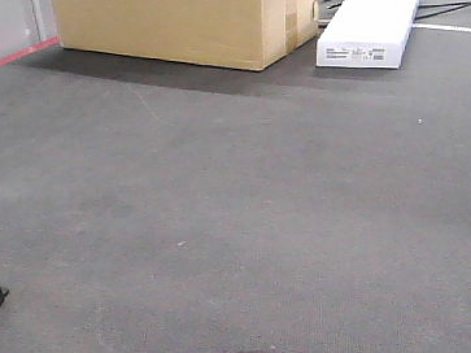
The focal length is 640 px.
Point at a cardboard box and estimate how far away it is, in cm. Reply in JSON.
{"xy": [234, 8], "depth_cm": 105.9}
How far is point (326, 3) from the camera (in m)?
1.44
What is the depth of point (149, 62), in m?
1.18
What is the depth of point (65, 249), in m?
0.65
